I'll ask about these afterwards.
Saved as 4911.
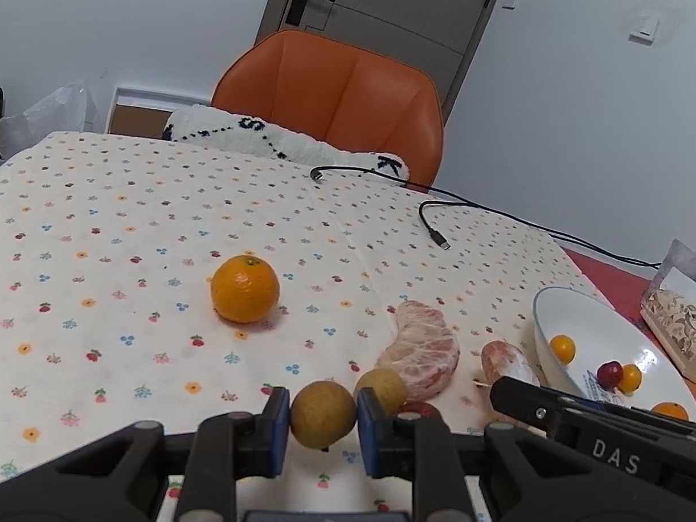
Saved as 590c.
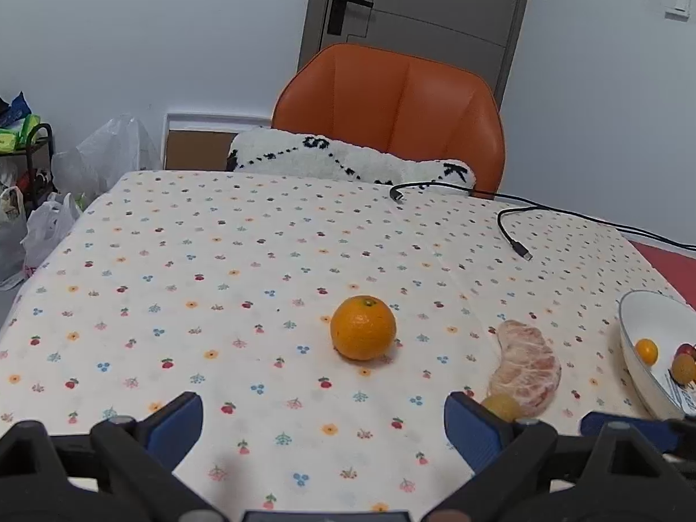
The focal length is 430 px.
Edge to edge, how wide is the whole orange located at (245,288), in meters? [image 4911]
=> approximately 0.038 metres
